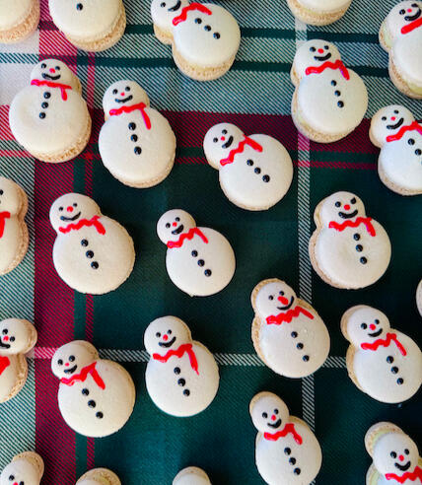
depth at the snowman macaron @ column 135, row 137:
39 centimeters
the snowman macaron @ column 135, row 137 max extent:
6 centimeters
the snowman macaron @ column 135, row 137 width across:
4 centimeters
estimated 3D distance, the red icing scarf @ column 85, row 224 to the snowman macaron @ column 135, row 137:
5 centimeters
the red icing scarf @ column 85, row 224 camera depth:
39 centimeters
